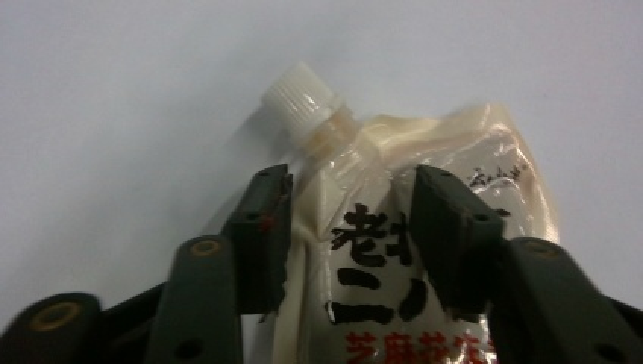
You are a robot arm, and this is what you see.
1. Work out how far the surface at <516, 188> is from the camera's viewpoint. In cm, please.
Around 10.5 cm.
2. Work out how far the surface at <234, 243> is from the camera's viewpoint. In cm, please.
Around 6.9 cm.
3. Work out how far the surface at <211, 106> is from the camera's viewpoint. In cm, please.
Around 11.7 cm.
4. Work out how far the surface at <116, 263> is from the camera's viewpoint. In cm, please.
Around 10.4 cm.
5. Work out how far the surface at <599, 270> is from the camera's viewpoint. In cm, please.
Around 10.9 cm.
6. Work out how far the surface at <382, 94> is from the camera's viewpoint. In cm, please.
Around 12.0 cm.
